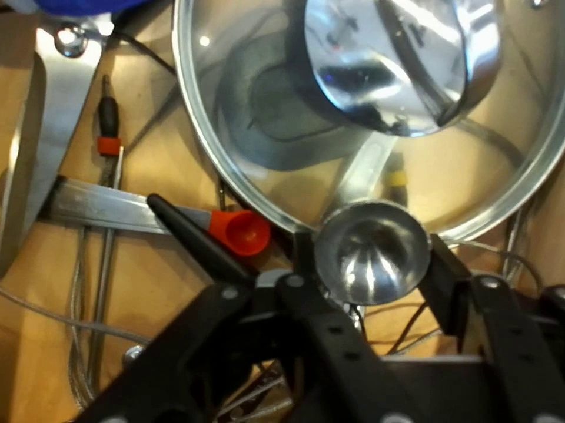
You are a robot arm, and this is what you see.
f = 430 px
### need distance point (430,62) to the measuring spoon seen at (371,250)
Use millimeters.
approx. 66 millimetres

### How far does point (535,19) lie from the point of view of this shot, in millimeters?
approx. 184 millimetres

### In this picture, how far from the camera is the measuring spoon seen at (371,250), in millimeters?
approx. 153 millimetres

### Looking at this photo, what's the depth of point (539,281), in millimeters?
approx. 193 millimetres

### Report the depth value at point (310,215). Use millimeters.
approx. 187 millimetres

